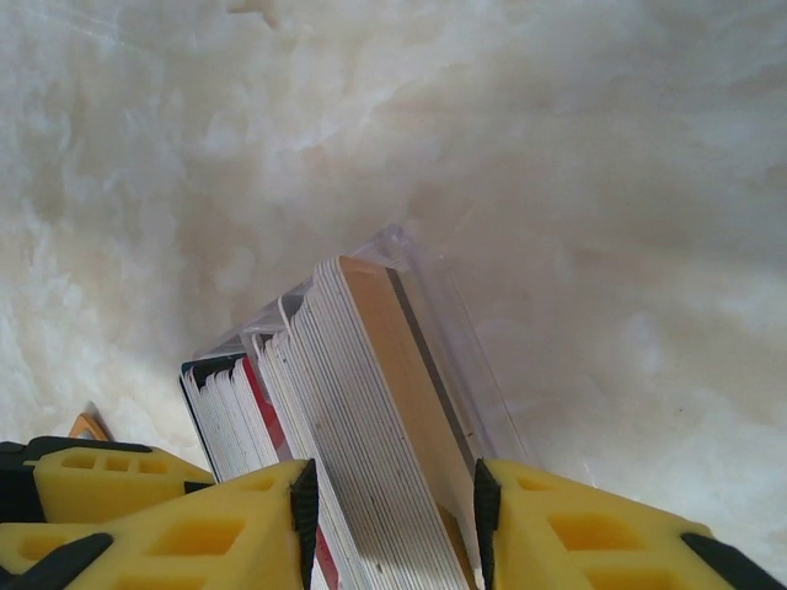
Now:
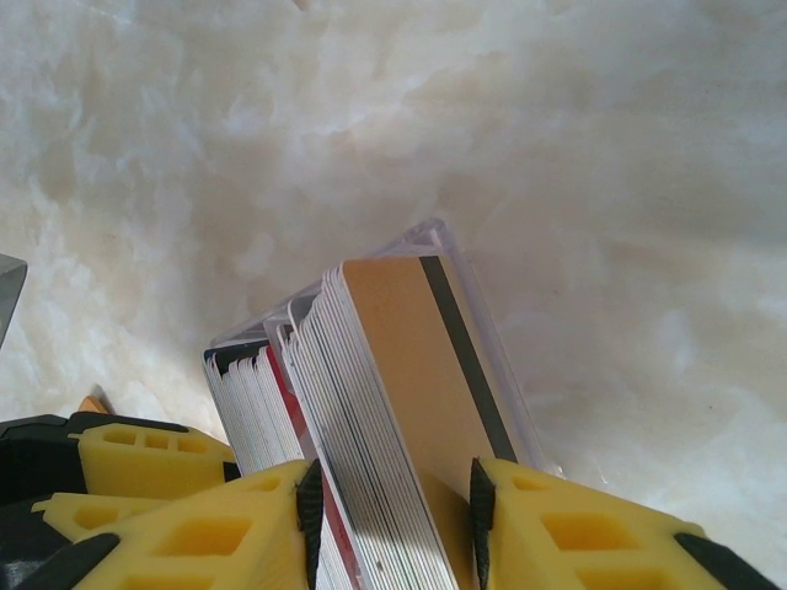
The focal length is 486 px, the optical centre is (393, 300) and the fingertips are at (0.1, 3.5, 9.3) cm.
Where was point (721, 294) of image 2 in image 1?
[685, 297]
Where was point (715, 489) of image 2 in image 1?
[688, 494]
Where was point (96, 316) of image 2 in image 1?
[88, 334]
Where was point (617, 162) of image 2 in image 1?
[579, 169]
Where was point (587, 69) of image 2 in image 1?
[546, 78]
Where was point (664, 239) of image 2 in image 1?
[628, 243]
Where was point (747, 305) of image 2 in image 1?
[710, 307]
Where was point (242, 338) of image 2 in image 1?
[219, 352]
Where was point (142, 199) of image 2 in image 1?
[128, 218]
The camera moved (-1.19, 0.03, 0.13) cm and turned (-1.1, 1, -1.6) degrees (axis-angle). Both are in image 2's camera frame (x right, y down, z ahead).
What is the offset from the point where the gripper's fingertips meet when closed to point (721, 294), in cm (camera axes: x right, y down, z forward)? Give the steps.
In image 1: (685, 297)
Lens distortion: small
Without the rotation = (685, 297) rotated by (1.1, -1, 1.6) degrees = (674, 296)
Shift in x = 674 − 721 = -47 px
Pixels from centre = 674 − 393 = 281 px
Depth = (focal length × move right − pixels from centre × move ahead) ÷ shift = (486 × (-1.19) − 281 × 0.13) ÷ (-47) = (-578.34 − 36.53) ÷ (-47) = -614.87 ÷ (-47) = 13.1 cm
Right of the camera ≈ 9.0 cm
Down from the camera ≈ -0.2 cm
Offset = (right, down, depth) − fingertips = (9.0, -0.2, 13.1) − (0.1, 3.5, 9.3) = (8.9, -3.7, 3.8) cm
Between the fingers? no
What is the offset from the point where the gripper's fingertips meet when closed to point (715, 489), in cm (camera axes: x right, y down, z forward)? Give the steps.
In image 1: (688, 494)
Lens distortion: small
Without the rotation = (688, 494) rotated by (1.1, -1, 1.6) degrees = (669, 489)
Shift in x = 669 − 715 = -46 px
Pixels from centre = 669 − 393 = 276 px
Depth = (focal length × move right − pixels from centre × move ahead) ÷ shift = (486 × (-1.19) − 276 × 0.13) ÷ (-46) = (-578.34 − 35.88) ÷ (-46) = -614.22 ÷ (-46) = 13.4 cm
Right of the camera ≈ 9.0 cm
Down from the camera ≈ 5.3 cm
Offset = (right, down, depth) − fingertips = (9.0, 5.3, 13.4) − (0.1, 3.5, 9.3) = (8.9, 1.8, 4.1) cm
Between the fingers? no
